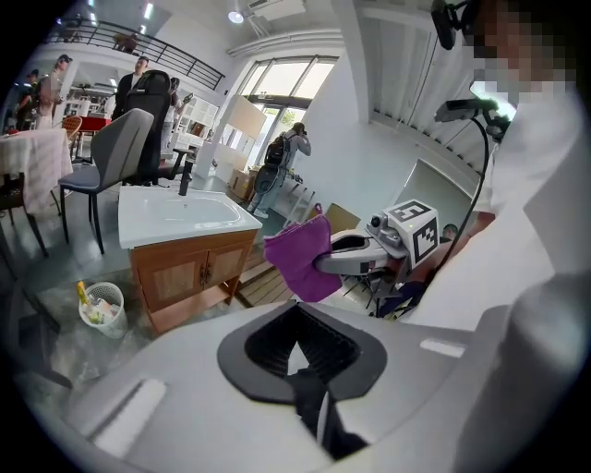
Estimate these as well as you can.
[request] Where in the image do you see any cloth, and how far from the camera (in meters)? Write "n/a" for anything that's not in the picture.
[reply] (300,259), 0.19 m
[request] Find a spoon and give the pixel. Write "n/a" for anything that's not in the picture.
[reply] n/a
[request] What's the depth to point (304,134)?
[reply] 1.94 m
